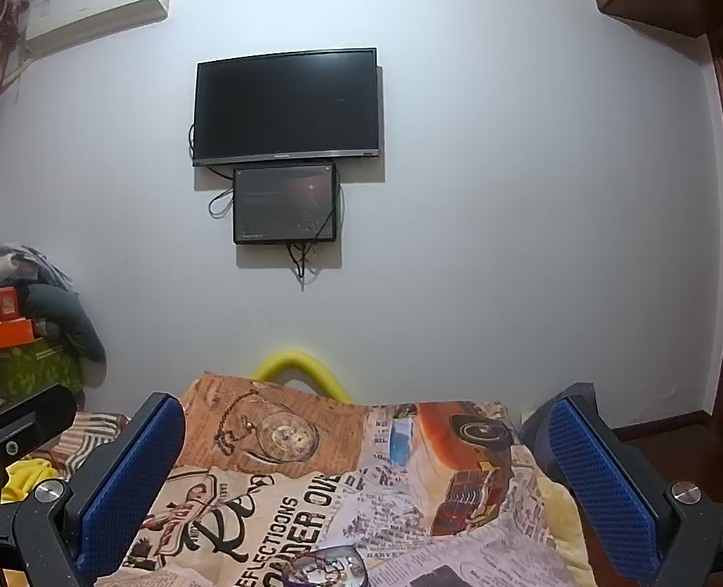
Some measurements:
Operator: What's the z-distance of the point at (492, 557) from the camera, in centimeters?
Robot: 45.7 centimeters.
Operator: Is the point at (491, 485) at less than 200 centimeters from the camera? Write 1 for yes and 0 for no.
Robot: 1
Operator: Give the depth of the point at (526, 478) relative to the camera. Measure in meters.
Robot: 0.699 meters.
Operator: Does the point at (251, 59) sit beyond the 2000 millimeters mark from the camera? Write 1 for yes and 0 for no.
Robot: 0
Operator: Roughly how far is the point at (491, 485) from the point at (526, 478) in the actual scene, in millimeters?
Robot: 83 millimeters.
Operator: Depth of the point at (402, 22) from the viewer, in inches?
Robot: 60.5 inches.
